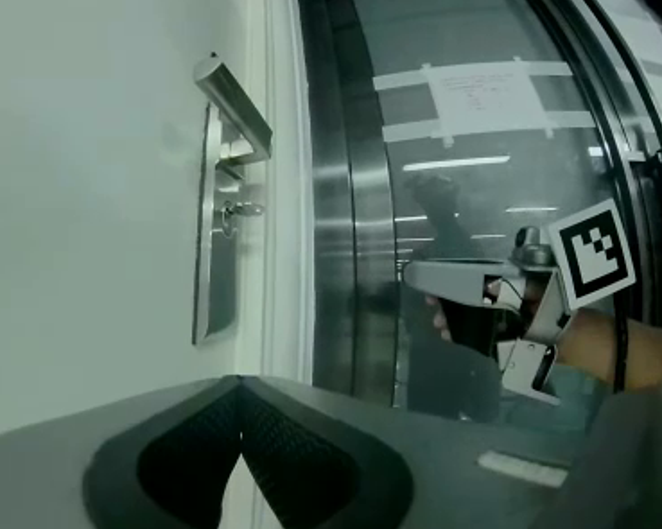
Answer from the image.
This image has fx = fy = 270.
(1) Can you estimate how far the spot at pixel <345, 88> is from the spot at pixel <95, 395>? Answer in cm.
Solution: approx. 90.4 cm
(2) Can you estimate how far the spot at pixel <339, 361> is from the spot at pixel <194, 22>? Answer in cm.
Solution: approx. 62.3 cm
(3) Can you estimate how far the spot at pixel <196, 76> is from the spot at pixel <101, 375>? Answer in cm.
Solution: approx. 21.7 cm
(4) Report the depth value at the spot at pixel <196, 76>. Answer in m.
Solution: approx. 0.144 m
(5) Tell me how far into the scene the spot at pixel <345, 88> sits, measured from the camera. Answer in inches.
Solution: approx. 29.5 in
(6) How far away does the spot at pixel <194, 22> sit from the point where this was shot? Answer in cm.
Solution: approx. 20.9 cm
